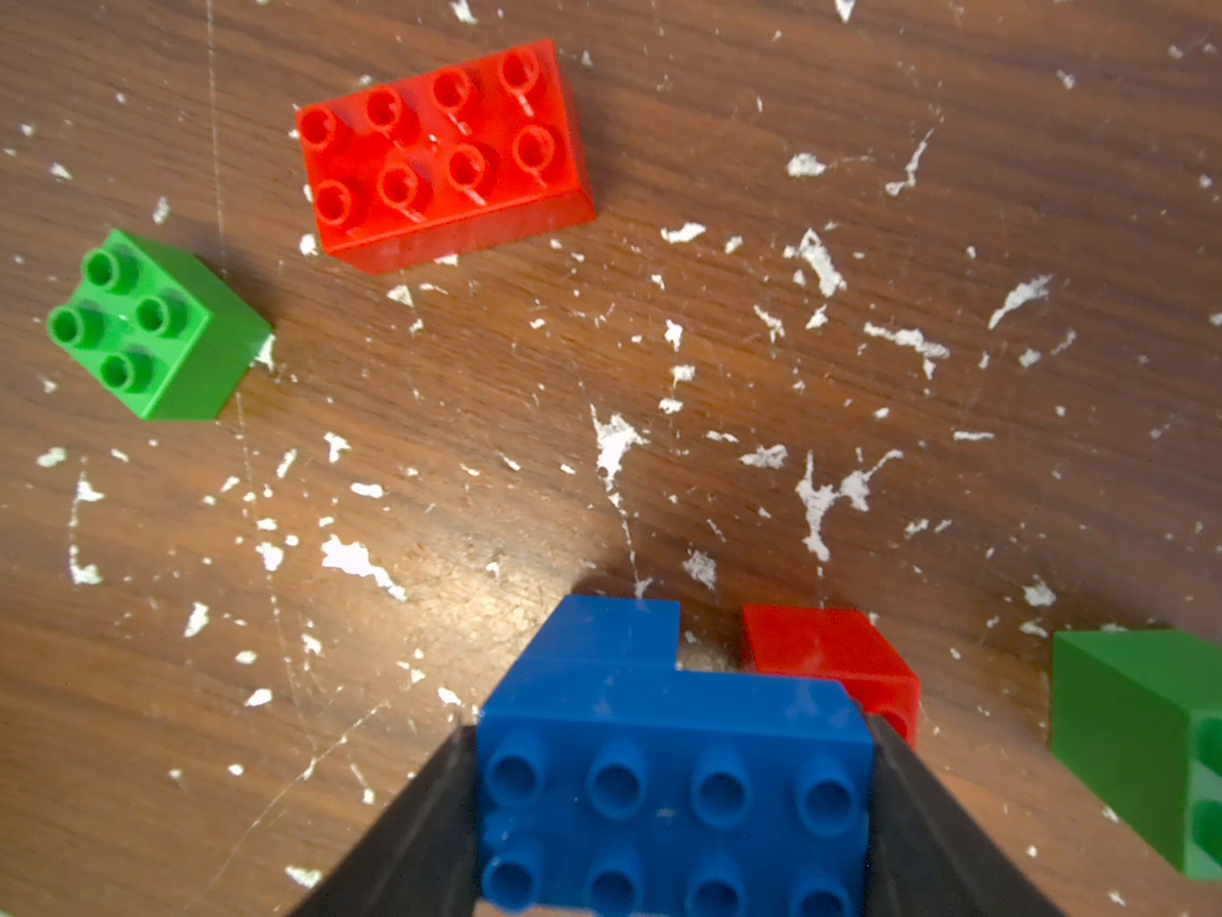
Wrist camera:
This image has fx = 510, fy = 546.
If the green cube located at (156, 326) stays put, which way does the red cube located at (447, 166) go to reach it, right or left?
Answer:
left
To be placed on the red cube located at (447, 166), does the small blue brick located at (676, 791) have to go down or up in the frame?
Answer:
up
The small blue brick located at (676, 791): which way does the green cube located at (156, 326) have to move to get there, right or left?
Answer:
right
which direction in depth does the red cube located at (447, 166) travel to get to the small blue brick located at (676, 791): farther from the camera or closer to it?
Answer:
closer
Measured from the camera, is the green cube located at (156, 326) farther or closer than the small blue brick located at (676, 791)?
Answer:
farther
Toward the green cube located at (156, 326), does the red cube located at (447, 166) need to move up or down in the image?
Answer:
down
